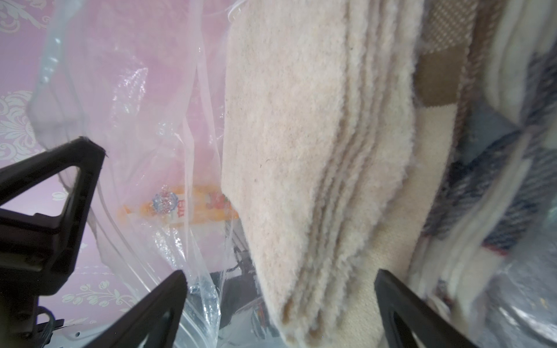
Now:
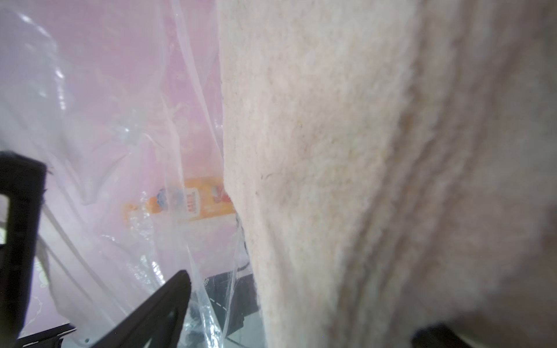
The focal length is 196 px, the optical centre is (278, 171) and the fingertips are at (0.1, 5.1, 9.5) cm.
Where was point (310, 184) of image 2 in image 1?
[295, 161]
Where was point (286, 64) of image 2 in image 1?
[281, 91]
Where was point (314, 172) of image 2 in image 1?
[297, 154]
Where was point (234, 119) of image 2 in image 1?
[237, 128]
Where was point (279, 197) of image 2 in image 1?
[274, 175]
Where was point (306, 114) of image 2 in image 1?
[293, 121]
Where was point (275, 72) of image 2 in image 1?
[273, 95]
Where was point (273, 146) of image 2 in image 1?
[270, 143]
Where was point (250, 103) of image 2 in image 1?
[253, 116]
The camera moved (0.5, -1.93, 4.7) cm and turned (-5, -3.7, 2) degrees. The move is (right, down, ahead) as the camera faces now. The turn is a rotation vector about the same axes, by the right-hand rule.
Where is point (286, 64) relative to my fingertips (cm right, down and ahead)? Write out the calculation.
Match in image 1: (281, 91)
Lens distortion: small
With the camera's turn undone = (281, 91) rotated by (5, 3.7, -2) degrees = (291, 70)
Parallax in y = 70 - 64 = 6 px, too small to triangulate
Depth by eye ≈ 8.9 cm
Right of the camera ≈ 0.4 cm
Down from the camera ≈ -4.5 cm
From the fingertips = (right, down, depth) - fingertips = (0.4, -4.5, 8.9) - (0.1, 5.1, 9.5) = (0.3, -9.6, -0.6) cm
Would the fingertips close on that exact spot? no
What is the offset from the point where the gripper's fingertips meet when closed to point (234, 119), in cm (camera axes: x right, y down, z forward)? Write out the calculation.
Match in image 1: (237, 128)
Lens distortion: small
With the camera's turn undone = (237, 128) rotated by (5, 3.7, -2) degrees = (247, 112)
Parallax in x = 247 - 234 = 13 px
Pixels from centre = 247 - 278 = -31 px
Depth = (focal length · move right - pixels from centre · move ahead) / parallax = (196 · 0.5 - (-31) · 4.7) / 13 = (98 - (-145.7)) / 13 = 243.7 / 13 = 18.7 cm
Right of the camera ≈ -4.2 cm
Down from the camera ≈ -4.7 cm
From the fingertips = (right, down, depth) - fingertips = (-4.2, -4.7, 18.7) - (0.1, 5.1, 9.5) = (-4.3, -9.8, 9.2) cm
Would the fingertips close on that exact spot? no
